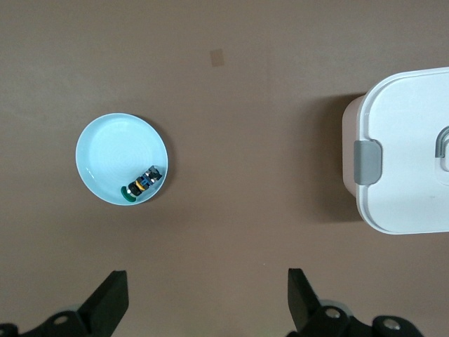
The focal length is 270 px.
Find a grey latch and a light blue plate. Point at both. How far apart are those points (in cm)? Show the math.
Grey latch: at (367, 150), depth ~ 38.0 cm
Light blue plate: at (119, 145), depth ~ 54.5 cm
Gap in the image plane ~ 41.4 cm
Depth gap = 54.5 - 38.0 = 16.5 cm
Straight-line distance = sqrt(gap in the image plane**2 + depth gap**2) = sqrt(41.4**2 + 16.5**2) = 44.6 cm
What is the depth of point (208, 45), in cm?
50.4
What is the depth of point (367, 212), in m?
0.40
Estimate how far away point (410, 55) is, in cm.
49.4
